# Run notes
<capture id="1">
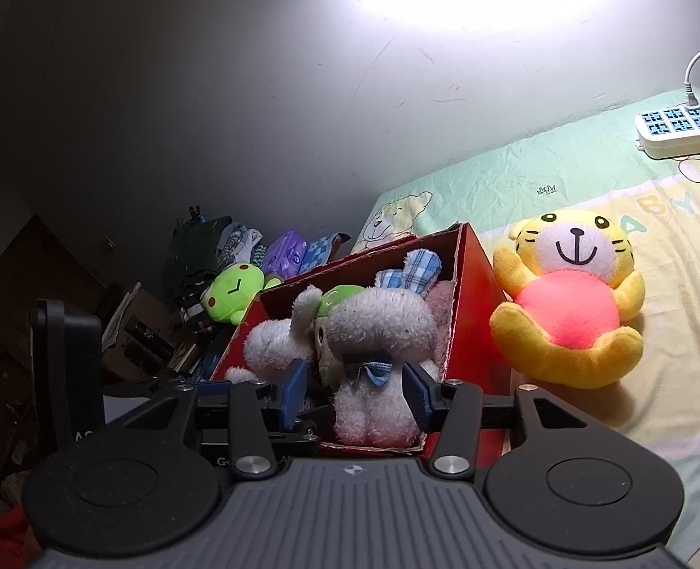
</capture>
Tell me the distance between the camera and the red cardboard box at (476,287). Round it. 0.25 m
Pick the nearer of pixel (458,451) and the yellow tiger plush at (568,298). pixel (458,451)
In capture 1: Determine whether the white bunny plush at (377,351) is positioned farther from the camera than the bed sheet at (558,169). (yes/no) no
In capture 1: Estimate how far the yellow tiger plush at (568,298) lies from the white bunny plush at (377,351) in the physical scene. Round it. 0.15 m
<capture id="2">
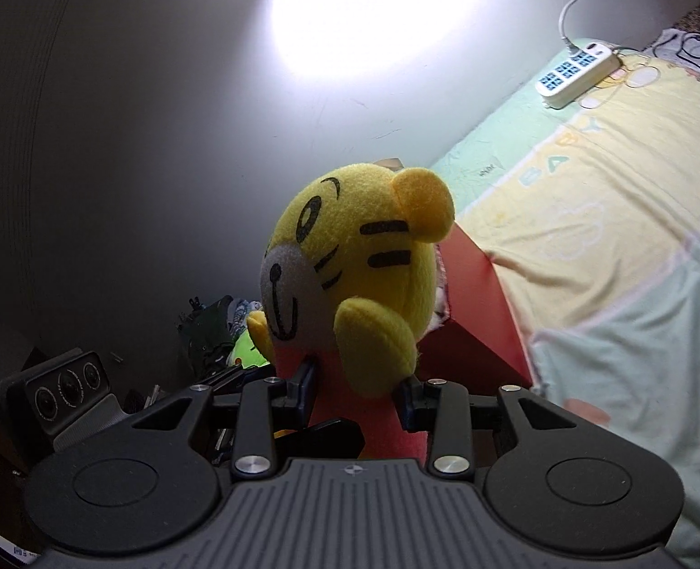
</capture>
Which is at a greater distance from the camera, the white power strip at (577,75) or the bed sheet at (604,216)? the white power strip
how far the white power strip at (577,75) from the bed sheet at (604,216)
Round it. 0.31 m
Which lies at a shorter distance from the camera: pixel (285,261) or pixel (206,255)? pixel (285,261)
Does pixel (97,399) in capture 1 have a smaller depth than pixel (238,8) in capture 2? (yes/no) yes
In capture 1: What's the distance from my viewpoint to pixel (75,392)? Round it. 0.10 m
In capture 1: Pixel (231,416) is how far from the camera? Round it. 0.08 m
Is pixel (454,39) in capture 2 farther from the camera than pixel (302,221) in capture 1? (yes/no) no
